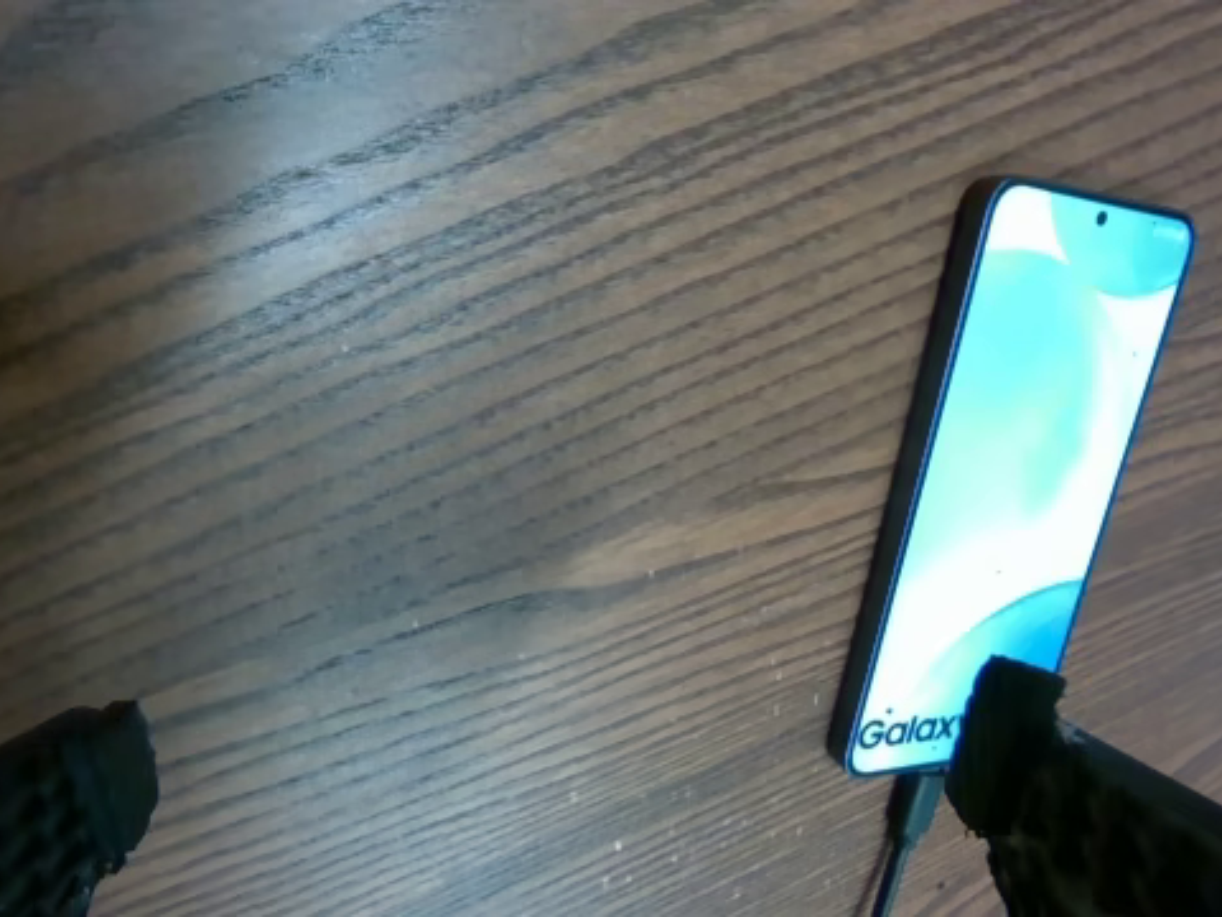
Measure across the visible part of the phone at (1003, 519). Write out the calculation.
Real size ~ 15.5 cm
Opposite edges: (942, 764), (1085, 193)
Apparent size = sqrt((1085 - 942)**2 + (764 - 193)**2) = 589 px
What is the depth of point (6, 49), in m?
0.12
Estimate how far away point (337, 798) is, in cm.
17.4
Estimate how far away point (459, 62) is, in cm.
14.3
